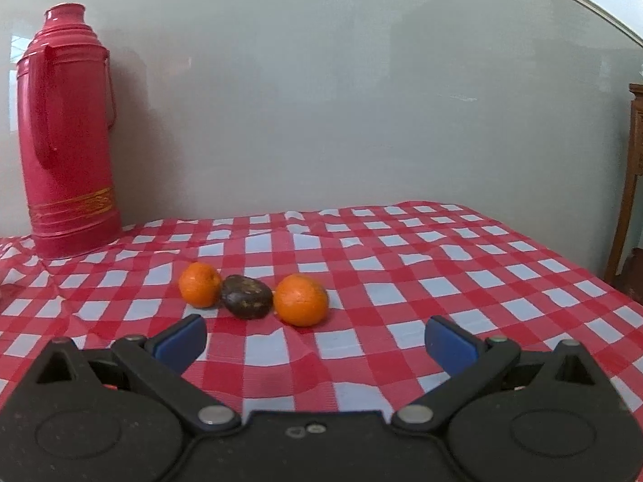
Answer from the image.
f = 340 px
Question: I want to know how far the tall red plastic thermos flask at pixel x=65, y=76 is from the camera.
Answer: approx. 30 cm

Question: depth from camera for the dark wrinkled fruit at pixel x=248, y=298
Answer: approx. 26 cm

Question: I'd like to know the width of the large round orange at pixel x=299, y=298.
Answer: approx. 4 cm

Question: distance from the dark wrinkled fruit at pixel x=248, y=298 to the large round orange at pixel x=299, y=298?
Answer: approx. 4 cm

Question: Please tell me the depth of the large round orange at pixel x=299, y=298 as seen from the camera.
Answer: approx. 24 cm

